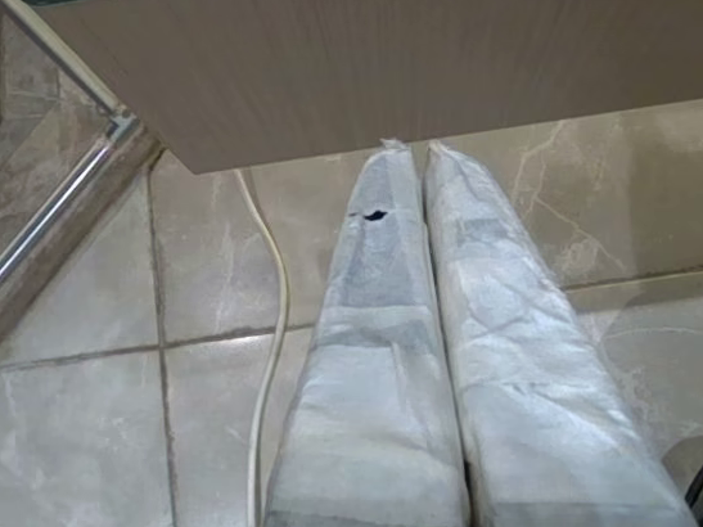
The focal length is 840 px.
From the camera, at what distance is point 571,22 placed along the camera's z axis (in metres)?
0.329

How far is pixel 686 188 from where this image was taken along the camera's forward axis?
0.633 meters

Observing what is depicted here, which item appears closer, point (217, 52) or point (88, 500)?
point (217, 52)

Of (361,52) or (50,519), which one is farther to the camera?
(50,519)

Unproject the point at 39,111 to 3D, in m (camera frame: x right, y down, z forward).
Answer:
(-0.242, -0.116, 0.631)

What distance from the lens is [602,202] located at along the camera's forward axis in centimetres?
63.5

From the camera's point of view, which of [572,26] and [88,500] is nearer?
[572,26]

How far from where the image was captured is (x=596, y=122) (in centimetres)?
64.6

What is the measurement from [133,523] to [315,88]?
371 millimetres

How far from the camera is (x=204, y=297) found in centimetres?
62.8

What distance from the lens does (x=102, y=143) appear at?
612 mm

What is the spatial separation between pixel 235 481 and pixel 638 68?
1.270 ft

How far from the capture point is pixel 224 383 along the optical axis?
2.003 feet

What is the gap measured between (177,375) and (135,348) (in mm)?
38

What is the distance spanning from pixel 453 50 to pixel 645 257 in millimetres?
344

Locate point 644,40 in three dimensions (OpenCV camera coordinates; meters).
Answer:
(0.126, -0.096, 0.357)

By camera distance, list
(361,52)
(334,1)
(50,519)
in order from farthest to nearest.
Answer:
(50,519), (361,52), (334,1)

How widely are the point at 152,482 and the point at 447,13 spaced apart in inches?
16.44

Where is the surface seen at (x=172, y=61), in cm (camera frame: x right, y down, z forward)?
(-6.9, -7.6, 31.1)

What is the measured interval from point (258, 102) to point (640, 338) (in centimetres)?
37.4

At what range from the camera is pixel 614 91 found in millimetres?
410

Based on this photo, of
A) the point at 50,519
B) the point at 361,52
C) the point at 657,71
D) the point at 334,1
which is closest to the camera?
the point at 334,1

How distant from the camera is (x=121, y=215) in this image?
64.5cm
